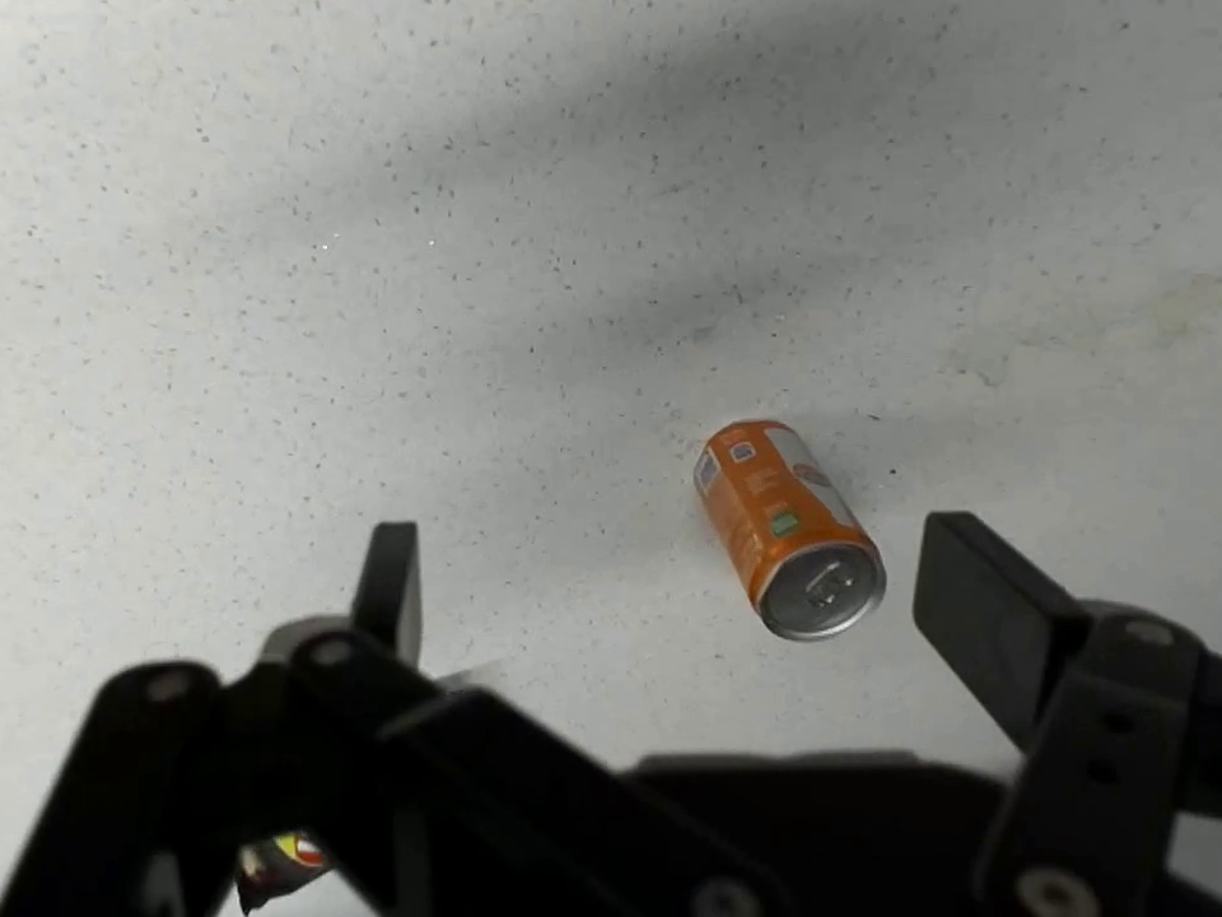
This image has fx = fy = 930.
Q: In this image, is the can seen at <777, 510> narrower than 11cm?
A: Yes
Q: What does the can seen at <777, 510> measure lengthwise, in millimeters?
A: About 104mm.
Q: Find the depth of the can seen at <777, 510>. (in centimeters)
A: The depth is 40.0cm.
